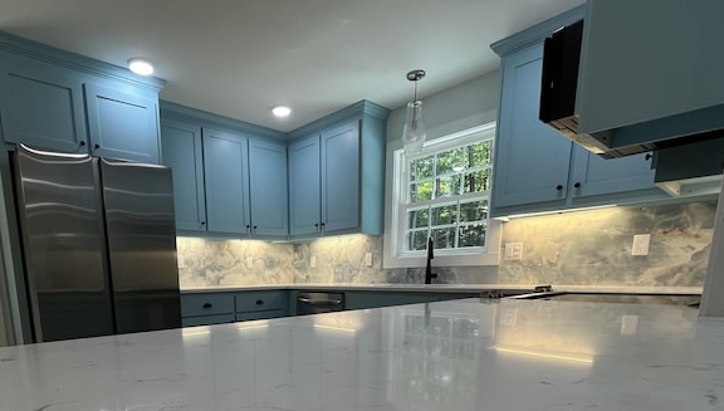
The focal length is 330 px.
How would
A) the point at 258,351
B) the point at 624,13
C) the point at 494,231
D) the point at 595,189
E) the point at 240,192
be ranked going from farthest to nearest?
the point at 240,192 > the point at 494,231 > the point at 595,189 > the point at 624,13 > the point at 258,351

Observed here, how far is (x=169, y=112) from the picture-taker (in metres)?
2.90

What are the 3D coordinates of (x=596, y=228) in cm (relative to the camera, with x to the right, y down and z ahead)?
(140, 14, 207)

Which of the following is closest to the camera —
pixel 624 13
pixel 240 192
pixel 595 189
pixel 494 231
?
pixel 624 13

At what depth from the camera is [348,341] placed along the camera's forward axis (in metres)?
0.55

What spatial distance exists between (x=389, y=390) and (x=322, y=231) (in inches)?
119

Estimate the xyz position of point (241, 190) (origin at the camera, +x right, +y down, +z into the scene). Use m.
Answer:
(-1.22, -0.15, 3.33)

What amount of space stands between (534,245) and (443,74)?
1380mm

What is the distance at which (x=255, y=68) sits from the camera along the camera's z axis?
2.37 metres

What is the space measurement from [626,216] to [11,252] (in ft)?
11.7

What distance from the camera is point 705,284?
0.83 metres

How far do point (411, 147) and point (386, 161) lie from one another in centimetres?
89

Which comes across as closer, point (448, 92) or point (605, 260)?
point (605, 260)

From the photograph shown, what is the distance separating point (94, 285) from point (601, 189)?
2971mm

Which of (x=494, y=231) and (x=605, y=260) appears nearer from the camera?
(x=605, y=260)

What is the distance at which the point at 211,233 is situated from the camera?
3.11m

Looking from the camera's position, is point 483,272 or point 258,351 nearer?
point 258,351

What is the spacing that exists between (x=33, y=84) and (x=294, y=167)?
212 centimetres

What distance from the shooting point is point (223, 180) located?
10.5ft

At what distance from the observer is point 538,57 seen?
207 centimetres

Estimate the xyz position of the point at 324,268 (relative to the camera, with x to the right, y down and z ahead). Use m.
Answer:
(-0.41, 0.68, 3.62)

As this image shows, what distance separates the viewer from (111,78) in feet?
7.50

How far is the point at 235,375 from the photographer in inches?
14.5
